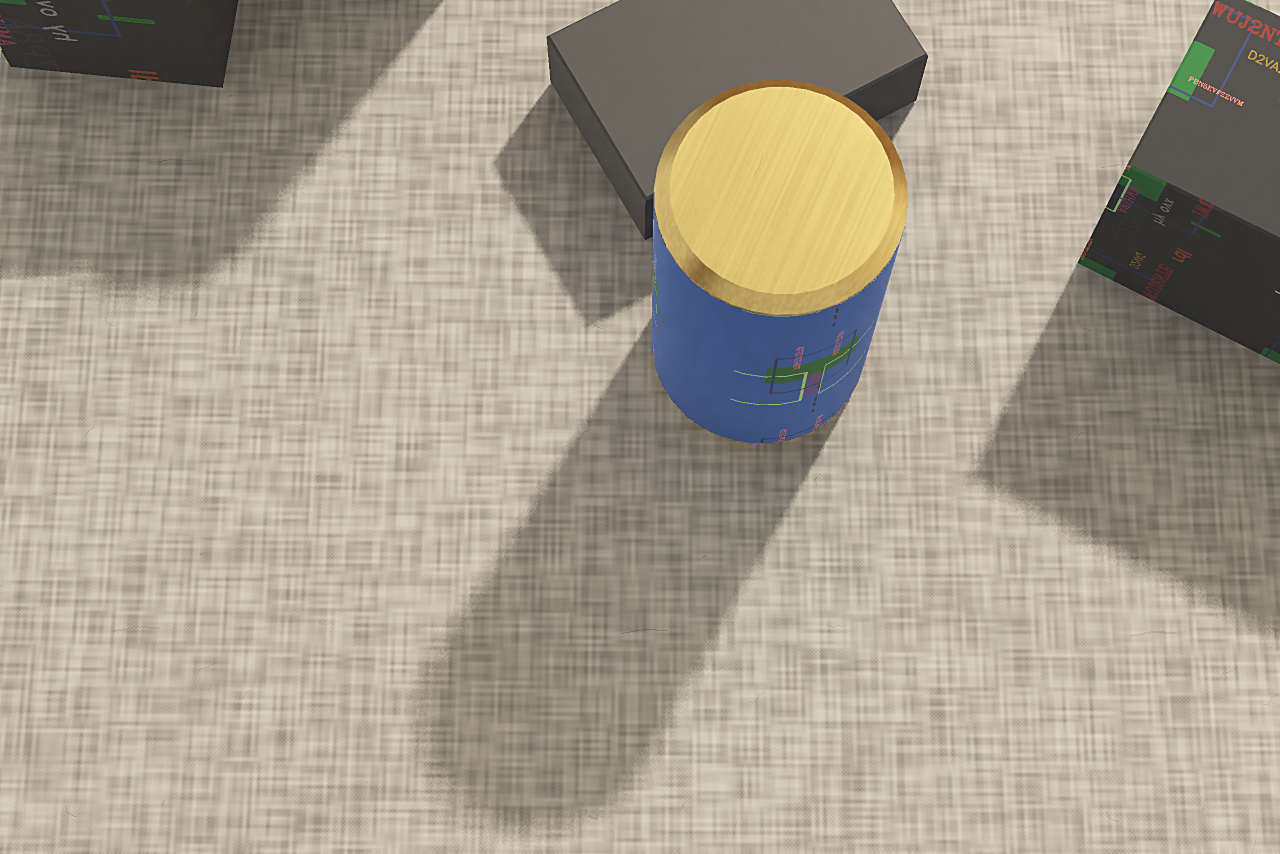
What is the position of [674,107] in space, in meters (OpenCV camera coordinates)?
(0.010, -0.097, 0.684)

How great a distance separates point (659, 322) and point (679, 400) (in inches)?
1.63

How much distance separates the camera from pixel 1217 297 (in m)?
0.675

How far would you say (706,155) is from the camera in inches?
22.93

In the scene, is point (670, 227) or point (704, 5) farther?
point (704, 5)

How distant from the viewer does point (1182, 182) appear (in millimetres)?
630

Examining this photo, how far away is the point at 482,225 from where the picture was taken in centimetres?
70.8

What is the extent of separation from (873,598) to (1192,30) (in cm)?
21.8

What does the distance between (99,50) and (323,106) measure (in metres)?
0.071

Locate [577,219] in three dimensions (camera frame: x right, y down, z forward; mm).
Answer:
(-20, -65, 709)

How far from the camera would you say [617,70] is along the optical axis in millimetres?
688

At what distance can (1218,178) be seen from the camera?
24.84 inches

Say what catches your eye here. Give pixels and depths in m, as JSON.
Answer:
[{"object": "box", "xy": [709, 52], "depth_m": 0.690}]

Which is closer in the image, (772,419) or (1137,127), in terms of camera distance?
(772,419)

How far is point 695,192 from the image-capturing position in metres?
0.579

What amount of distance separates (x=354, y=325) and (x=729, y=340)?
150mm

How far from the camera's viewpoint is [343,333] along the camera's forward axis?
697mm
